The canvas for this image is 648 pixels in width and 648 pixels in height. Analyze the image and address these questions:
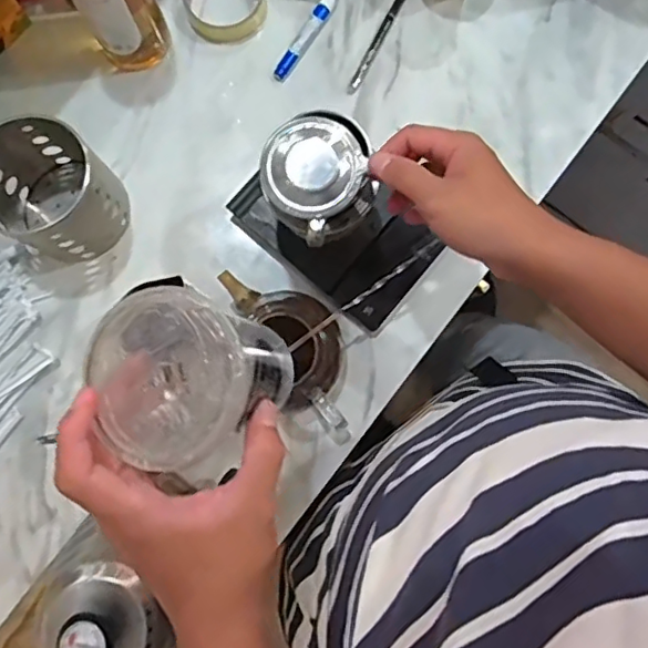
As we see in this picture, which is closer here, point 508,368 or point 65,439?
point 65,439

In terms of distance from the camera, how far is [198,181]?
62.9 cm

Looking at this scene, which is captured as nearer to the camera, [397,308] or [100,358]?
[100,358]

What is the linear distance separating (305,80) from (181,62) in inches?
5.18

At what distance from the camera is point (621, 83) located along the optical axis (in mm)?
645

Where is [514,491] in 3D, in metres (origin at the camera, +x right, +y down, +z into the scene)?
(0.096, 0.082, 0.341)

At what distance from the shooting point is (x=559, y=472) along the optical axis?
34.0cm

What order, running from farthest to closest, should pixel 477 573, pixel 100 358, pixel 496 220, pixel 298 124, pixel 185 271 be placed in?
pixel 185 271 → pixel 298 124 → pixel 496 220 → pixel 100 358 → pixel 477 573

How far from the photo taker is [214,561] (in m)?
0.359

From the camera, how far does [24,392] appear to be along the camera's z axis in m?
0.604

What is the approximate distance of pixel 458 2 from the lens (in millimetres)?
649

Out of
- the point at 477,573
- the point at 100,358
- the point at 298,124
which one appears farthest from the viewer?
the point at 298,124

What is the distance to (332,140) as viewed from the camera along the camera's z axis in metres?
0.454

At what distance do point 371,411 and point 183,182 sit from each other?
287 millimetres

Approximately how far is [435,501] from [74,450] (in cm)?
18.8

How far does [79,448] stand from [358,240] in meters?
0.331

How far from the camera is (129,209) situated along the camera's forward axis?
623 mm

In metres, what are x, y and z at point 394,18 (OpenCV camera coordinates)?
(0.075, -0.323, 0.646)

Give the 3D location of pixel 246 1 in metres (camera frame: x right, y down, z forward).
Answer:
(-0.083, -0.343, 0.645)

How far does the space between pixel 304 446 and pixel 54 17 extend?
0.509 meters

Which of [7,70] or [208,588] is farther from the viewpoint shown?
[7,70]

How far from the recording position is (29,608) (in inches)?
23.03

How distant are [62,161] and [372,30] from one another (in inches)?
13.45
